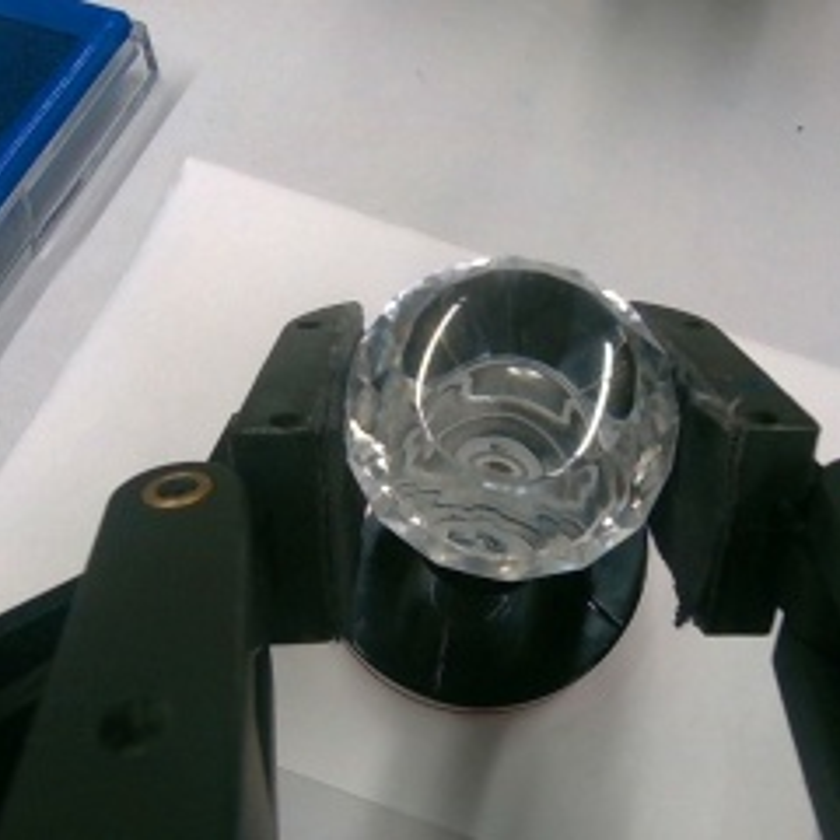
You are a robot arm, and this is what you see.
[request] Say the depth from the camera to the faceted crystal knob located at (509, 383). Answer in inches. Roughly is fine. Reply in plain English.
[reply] The camera is separated from the faceted crystal knob located at (509, 383) by 4 inches.
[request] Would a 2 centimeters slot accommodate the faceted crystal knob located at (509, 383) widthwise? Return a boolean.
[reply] False
